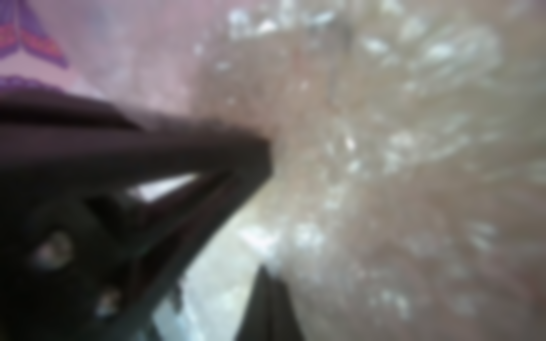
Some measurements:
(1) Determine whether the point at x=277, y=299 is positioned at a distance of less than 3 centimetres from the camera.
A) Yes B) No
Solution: B) No
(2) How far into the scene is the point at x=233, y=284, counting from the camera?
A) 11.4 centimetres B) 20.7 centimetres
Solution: A) 11.4 centimetres
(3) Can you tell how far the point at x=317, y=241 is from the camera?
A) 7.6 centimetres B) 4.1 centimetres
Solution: A) 7.6 centimetres
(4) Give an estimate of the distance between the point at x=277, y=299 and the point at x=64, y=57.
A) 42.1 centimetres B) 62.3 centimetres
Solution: B) 62.3 centimetres
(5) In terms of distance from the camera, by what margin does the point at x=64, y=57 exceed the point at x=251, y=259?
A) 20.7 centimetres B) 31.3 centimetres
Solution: B) 31.3 centimetres
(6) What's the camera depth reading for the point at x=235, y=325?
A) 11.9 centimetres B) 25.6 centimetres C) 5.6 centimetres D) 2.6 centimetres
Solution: A) 11.9 centimetres
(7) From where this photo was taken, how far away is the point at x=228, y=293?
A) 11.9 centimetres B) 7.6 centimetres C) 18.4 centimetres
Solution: A) 11.9 centimetres
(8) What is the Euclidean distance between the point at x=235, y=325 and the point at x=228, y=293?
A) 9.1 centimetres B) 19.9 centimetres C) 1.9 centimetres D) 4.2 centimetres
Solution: C) 1.9 centimetres
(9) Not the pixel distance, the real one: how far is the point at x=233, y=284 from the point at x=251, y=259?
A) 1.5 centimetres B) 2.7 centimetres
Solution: B) 2.7 centimetres
